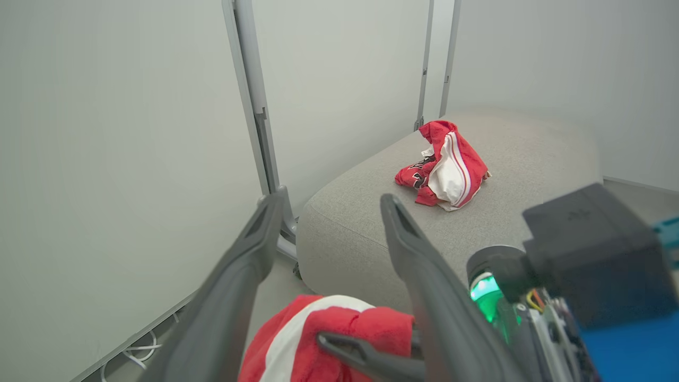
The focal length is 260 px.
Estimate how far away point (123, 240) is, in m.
0.532
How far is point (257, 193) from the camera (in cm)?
78.7
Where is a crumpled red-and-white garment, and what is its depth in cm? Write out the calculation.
Pixel: (451, 165)
Edges: (417, 192), (467, 141)
Apparent span = sqrt((467 - 417)**2 + (192 - 141)**2) = 71 px
Actual span ~ 14.1 cm
Distance = focal length * actual span / apparent span = 260 * 14.1 / 71 = 51.6 cm
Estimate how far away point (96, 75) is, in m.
0.430
